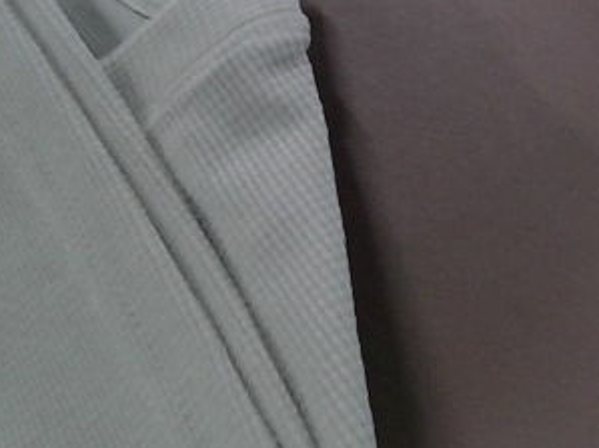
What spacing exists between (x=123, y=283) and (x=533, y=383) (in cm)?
9.6

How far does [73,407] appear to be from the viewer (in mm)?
216

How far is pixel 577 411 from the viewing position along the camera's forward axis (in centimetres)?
21.1

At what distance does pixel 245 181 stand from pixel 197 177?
1.1cm

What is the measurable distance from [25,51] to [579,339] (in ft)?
0.470

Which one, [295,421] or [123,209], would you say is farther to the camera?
[123,209]

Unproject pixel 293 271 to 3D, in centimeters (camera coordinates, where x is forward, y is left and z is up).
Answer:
(19.4, 0.1, -1.0)

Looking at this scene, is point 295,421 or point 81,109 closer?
point 295,421

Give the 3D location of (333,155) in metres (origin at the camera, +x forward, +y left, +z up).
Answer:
(0.219, -0.008, 0.016)

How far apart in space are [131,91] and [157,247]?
1.43 inches

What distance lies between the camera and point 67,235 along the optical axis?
0.702 feet

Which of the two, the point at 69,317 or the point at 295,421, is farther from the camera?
the point at 69,317

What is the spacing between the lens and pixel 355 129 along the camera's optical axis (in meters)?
0.218

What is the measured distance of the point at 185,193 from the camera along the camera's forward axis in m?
0.203

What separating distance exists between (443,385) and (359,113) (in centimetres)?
6.7

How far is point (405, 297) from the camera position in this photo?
21.7cm

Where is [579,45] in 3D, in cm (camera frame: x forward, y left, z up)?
(20.6, -6.2, 4.0)

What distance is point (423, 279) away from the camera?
0.709 feet

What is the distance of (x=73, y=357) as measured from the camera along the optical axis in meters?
0.217

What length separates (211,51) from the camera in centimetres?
20.4

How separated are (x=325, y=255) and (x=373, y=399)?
0.044m
